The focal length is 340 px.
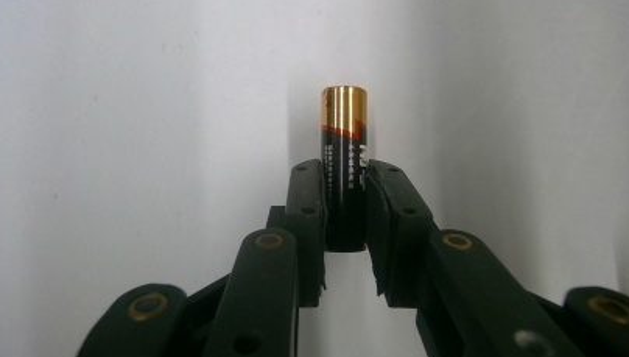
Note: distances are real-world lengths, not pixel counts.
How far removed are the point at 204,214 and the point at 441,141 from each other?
3.65 inches

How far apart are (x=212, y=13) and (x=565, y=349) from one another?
138 millimetres

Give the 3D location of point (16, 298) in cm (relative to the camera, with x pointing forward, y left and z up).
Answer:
(11.8, 10.4, -4.2)

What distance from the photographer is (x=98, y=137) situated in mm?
122

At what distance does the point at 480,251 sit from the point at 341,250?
4.0cm

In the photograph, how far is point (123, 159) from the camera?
122mm

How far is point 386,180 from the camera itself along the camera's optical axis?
0.291ft

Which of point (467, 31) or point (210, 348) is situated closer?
point (210, 348)

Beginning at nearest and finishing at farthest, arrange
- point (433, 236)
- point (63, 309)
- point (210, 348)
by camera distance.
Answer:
point (210, 348)
point (433, 236)
point (63, 309)

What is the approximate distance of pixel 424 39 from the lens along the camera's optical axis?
0.13 meters

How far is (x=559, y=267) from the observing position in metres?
0.13

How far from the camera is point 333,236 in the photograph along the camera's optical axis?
0.10 m

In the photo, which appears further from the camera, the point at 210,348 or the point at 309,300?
the point at 309,300

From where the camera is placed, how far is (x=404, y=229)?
0.07 m

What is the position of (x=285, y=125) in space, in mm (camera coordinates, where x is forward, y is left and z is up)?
(126, 11, 20)

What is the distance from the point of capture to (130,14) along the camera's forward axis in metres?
0.12

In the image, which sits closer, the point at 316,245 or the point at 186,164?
the point at 316,245

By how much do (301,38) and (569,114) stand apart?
0.361ft

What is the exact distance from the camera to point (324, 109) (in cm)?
9.3

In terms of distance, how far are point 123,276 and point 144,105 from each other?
0.06 meters

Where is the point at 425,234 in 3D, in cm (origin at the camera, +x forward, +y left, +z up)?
(7.3, -2.4, -1.2)

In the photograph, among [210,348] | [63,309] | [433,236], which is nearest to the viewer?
[210,348]

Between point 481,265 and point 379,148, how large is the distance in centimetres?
7.1
